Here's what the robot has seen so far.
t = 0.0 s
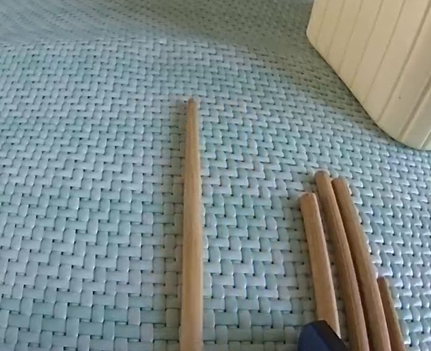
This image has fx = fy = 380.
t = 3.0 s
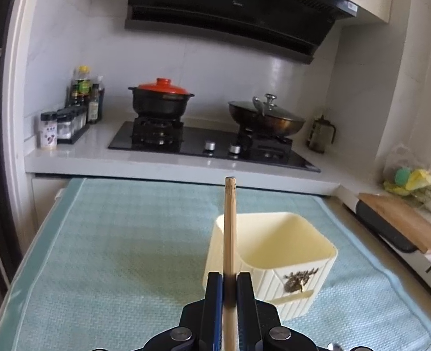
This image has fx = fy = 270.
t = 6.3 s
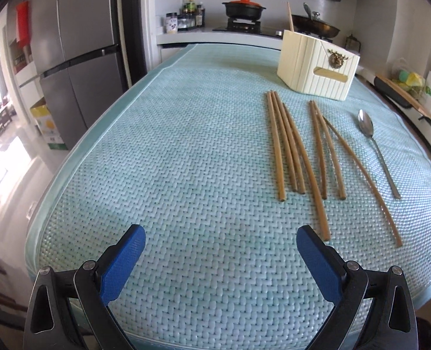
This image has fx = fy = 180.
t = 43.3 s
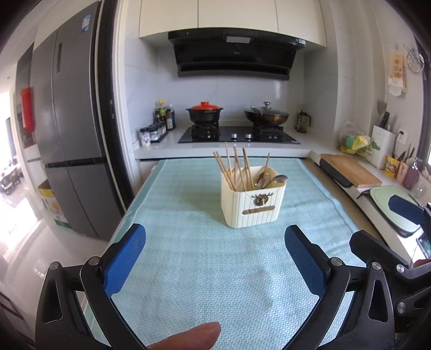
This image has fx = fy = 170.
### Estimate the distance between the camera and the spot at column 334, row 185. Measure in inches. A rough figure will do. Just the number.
25

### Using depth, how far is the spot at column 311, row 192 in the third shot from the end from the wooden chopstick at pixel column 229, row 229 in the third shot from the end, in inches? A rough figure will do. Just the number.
32

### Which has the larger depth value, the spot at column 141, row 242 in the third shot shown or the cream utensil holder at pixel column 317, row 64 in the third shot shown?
cream utensil holder at pixel column 317, row 64 in the third shot shown

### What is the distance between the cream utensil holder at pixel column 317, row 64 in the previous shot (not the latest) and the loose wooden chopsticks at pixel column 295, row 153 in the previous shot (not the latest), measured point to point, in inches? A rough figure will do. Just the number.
9

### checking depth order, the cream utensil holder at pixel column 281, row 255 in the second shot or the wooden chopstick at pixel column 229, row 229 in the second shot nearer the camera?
wooden chopstick

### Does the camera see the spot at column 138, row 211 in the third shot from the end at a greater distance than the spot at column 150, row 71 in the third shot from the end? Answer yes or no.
no

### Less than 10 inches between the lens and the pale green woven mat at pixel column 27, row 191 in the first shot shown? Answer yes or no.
yes

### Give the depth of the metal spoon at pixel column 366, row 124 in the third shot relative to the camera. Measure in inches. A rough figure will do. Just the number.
10

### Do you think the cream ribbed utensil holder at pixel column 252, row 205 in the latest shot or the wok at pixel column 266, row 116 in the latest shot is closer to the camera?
cream ribbed utensil holder

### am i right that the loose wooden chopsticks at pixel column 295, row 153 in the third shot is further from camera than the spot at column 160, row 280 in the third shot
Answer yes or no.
yes

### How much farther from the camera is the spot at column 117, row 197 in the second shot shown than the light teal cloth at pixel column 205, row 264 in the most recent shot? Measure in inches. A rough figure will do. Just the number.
11

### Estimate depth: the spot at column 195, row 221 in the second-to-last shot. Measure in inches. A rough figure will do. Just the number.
6

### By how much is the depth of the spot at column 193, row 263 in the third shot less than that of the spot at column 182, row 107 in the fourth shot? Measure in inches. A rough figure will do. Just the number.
47

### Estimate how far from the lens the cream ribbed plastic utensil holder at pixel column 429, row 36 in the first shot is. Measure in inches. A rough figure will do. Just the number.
6

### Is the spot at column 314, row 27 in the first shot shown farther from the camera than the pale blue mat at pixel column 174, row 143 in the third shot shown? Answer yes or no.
yes

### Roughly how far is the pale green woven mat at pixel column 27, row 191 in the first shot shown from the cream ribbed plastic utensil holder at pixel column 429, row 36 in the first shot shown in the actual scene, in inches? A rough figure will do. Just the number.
7

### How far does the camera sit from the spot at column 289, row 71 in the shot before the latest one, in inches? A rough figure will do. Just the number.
13

